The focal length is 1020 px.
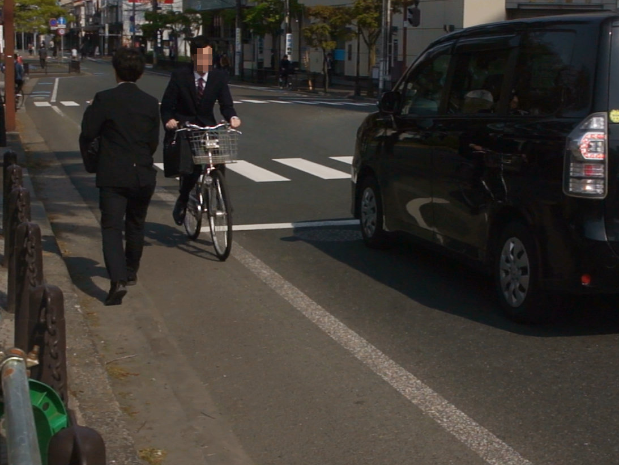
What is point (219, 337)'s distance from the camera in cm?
662

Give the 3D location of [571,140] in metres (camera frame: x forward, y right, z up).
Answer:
(5.96, 1.54, 0.54)

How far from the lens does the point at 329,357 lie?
6134 millimetres

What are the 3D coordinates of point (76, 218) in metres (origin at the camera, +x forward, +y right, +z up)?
(11.12, -2.53, 0.15)

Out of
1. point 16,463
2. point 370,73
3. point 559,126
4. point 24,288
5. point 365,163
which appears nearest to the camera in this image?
point 16,463

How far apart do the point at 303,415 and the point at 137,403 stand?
0.90 meters

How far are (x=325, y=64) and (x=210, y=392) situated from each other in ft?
142

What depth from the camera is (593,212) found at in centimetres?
596

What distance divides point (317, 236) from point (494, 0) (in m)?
34.7

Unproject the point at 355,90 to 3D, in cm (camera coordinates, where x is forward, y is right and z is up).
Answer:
(4396, 198, 612)

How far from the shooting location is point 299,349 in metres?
6.32

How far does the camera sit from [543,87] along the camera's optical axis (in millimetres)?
6444

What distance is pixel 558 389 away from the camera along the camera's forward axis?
548cm

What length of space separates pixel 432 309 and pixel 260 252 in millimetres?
2527

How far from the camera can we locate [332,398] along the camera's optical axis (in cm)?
540

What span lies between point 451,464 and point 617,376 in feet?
5.23

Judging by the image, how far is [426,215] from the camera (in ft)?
26.0

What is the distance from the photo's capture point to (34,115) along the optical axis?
1137 inches

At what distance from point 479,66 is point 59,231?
496cm

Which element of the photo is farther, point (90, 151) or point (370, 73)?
point (370, 73)

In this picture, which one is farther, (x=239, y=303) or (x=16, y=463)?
(x=239, y=303)

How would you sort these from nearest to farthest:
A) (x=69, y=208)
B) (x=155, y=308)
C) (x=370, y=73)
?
(x=155, y=308) < (x=69, y=208) < (x=370, y=73)

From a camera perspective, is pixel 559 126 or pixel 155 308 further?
pixel 155 308
